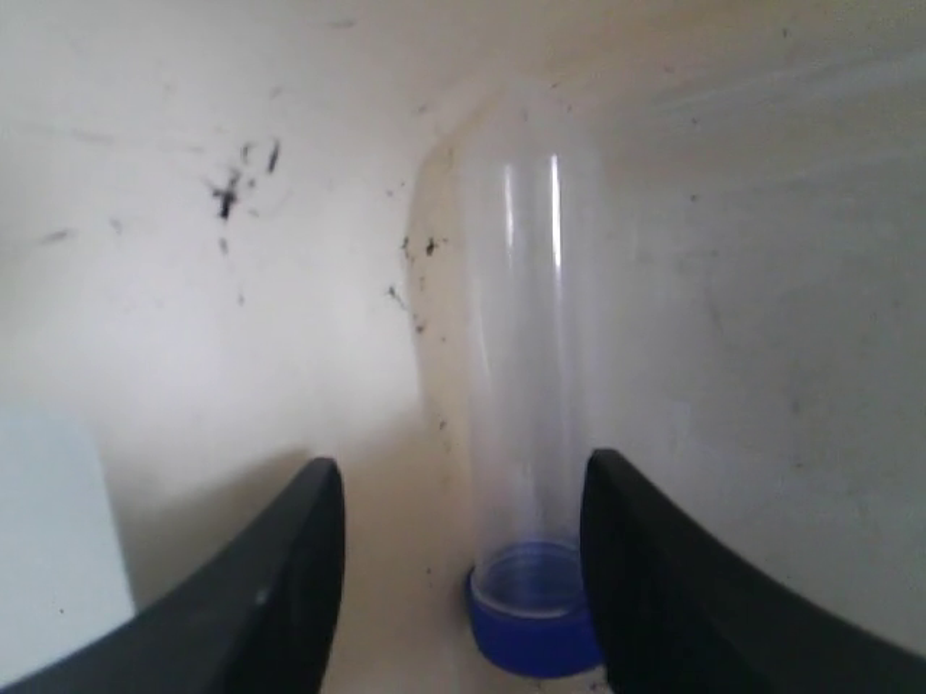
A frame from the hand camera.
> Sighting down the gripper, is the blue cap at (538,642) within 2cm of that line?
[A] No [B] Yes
[A] No
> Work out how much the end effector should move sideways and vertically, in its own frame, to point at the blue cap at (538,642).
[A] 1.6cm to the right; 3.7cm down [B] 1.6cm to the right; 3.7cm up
[A] 1.6cm to the right; 3.7cm down
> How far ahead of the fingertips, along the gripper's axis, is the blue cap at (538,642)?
0.8cm.
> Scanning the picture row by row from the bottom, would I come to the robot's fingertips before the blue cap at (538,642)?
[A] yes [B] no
[B] no
